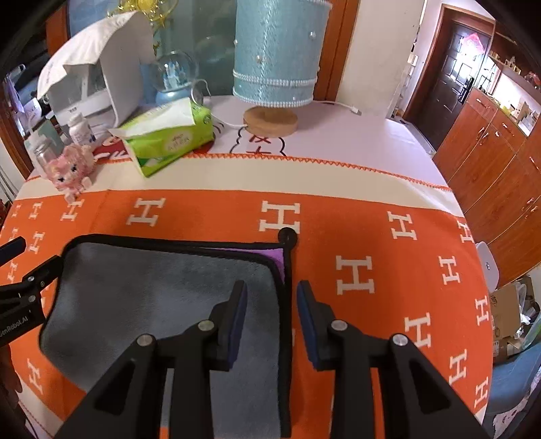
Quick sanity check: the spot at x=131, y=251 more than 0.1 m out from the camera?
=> Yes
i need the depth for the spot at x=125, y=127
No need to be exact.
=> Close to 0.23 m.
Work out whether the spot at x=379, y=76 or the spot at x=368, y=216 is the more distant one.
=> That's the spot at x=379, y=76.
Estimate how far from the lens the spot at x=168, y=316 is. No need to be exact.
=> The spot at x=168, y=316 sits about 0.16 m away.
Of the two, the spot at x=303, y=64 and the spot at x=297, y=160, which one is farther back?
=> The spot at x=297, y=160, I'd say.
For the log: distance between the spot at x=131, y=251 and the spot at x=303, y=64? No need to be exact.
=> I get 0.32 m.
